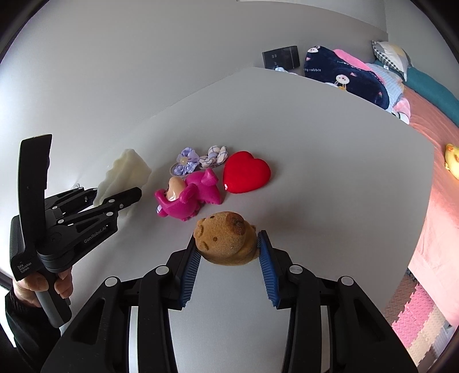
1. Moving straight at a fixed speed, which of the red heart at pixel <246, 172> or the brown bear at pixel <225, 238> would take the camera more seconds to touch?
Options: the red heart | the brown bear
the red heart
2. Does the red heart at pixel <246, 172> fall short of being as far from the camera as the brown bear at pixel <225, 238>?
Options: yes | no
no
